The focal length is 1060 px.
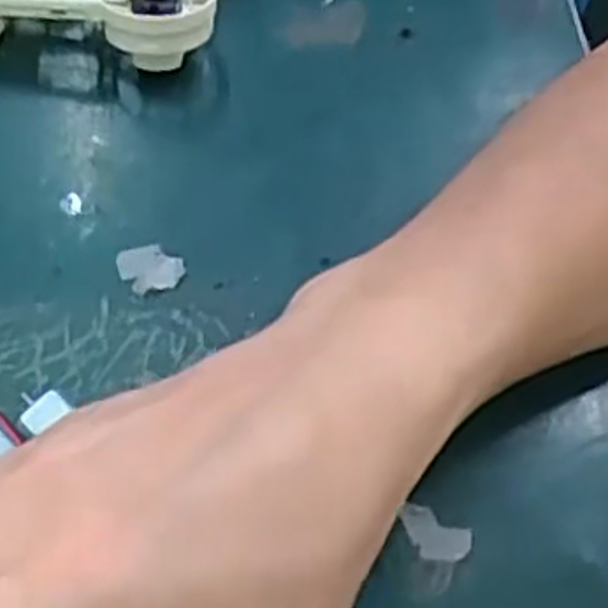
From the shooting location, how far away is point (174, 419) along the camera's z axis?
23.9 centimetres

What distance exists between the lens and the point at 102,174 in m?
0.370

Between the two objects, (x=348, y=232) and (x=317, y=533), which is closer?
(x=317, y=533)

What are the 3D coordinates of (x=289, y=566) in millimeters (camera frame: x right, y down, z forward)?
(-3, 56, 228)

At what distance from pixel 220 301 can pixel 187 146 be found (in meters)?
0.063

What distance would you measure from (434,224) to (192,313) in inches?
3.80

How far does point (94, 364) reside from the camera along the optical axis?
335 mm

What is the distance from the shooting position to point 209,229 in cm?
35.7

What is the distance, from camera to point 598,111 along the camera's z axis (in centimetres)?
30.6

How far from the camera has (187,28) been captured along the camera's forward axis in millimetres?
355

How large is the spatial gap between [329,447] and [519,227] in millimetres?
83

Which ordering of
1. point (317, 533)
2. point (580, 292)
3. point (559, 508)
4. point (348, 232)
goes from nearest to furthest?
point (317, 533)
point (580, 292)
point (559, 508)
point (348, 232)

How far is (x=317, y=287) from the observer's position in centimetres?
26.6

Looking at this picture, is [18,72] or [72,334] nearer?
[72,334]

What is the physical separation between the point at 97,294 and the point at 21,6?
0.340 ft

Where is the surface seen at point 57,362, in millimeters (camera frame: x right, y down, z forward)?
(-79, 19, 334)

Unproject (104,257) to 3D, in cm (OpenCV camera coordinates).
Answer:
(-6.7, -1.6, 35.1)

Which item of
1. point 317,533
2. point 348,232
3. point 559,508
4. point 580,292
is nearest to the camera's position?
point 317,533

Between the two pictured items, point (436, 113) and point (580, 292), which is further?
point (436, 113)

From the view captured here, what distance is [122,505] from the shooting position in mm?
221

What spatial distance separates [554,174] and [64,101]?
0.628ft

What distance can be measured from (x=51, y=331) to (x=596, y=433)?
0.173 m

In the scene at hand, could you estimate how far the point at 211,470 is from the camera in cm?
22.6
